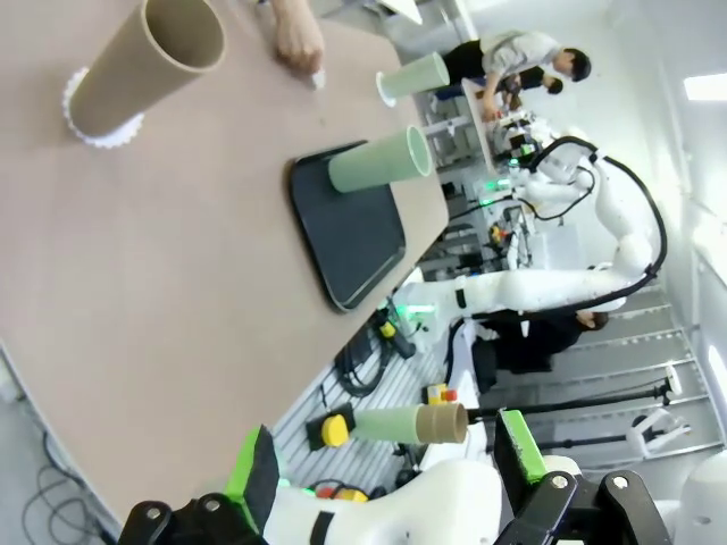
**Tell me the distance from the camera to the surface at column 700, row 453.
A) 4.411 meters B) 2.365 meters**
B

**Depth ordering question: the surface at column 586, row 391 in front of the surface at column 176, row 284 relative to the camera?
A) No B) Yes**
A

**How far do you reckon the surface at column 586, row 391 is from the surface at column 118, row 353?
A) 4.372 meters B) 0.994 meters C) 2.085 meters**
A

